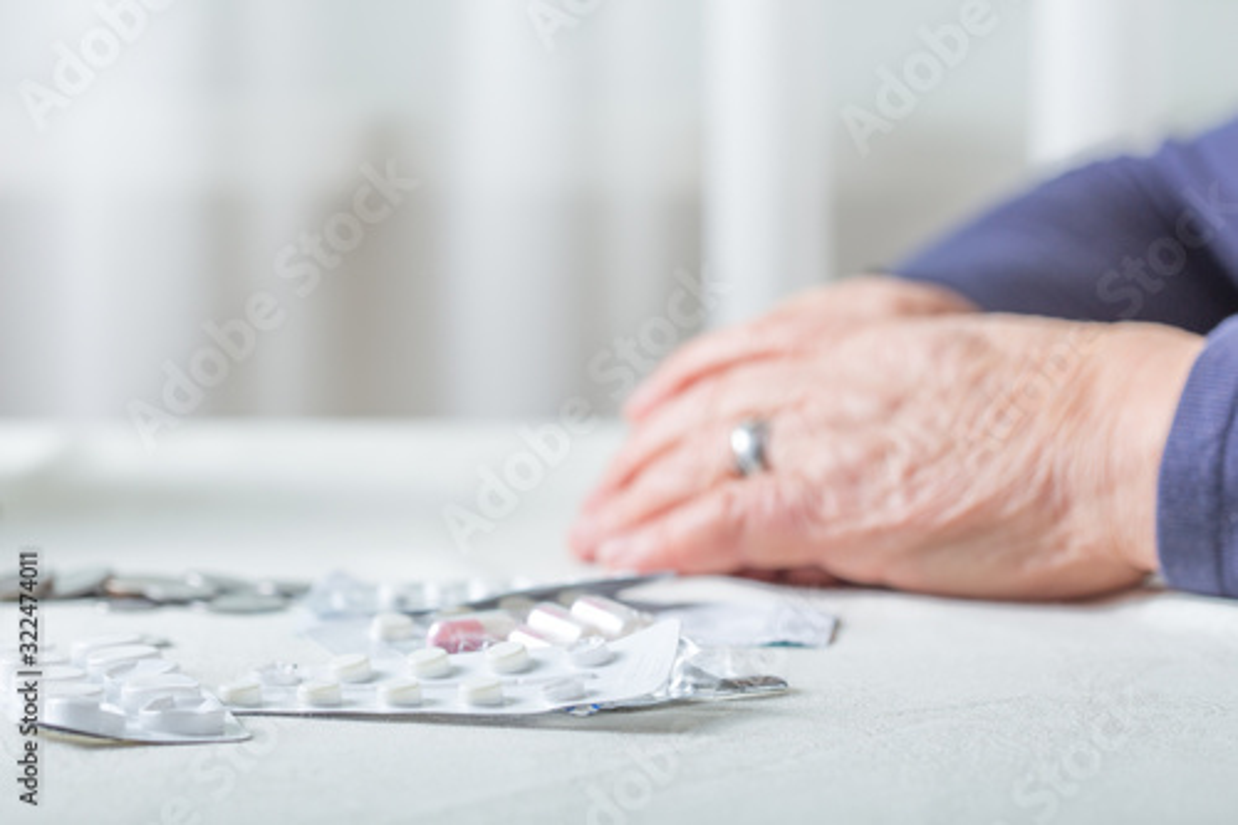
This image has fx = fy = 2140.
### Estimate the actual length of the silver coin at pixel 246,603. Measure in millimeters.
~20 millimeters

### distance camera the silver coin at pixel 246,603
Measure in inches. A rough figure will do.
~21 inches

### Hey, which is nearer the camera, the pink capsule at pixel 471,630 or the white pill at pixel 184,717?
the white pill

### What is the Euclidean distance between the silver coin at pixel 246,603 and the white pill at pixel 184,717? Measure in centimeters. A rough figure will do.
~14 centimeters

